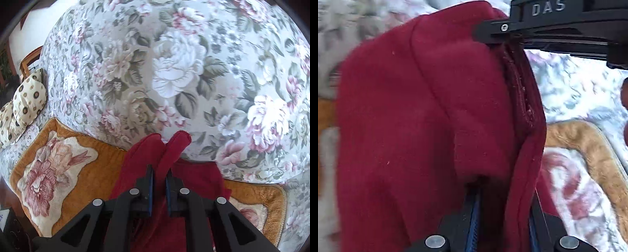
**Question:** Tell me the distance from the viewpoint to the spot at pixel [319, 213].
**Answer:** Roughly 0.174 m.

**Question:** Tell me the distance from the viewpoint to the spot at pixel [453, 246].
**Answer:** Roughly 0.078 m.

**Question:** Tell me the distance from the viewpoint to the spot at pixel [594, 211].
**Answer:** Roughly 0.297 m.

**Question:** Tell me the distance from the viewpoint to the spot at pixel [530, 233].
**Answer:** Roughly 0.085 m.

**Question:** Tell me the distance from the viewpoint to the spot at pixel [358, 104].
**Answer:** Roughly 0.155 m.

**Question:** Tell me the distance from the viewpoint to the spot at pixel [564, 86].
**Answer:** Roughly 0.389 m.

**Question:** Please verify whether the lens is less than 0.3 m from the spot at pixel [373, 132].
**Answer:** yes

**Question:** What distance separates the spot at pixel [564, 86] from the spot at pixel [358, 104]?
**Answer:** About 0.328 m apart.

